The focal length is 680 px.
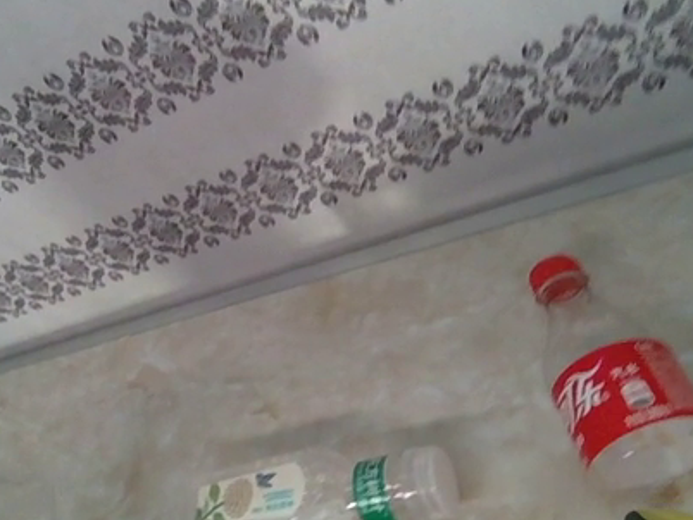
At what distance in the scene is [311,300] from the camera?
0.55m

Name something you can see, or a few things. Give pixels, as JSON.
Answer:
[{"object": "red-labelled clear bottle", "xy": [626, 405]}]

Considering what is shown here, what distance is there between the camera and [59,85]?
475 mm

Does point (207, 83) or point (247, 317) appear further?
point (247, 317)

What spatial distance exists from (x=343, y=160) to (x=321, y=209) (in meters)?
0.05

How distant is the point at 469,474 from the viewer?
0.40m

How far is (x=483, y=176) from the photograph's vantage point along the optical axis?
0.52 metres

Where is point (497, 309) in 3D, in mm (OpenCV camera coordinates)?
(98, 33, 458)

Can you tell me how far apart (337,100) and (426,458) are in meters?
0.25

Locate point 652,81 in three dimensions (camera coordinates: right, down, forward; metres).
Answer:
(0.193, -0.113, 0.453)

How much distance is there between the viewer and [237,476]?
40.5cm

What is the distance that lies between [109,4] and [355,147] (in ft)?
0.64

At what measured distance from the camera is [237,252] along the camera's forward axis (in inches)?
23.79

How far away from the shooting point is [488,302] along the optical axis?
18.25 inches

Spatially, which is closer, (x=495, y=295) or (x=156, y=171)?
(x=495, y=295)

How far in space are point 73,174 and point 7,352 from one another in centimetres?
32.5

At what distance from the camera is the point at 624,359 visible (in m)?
0.33
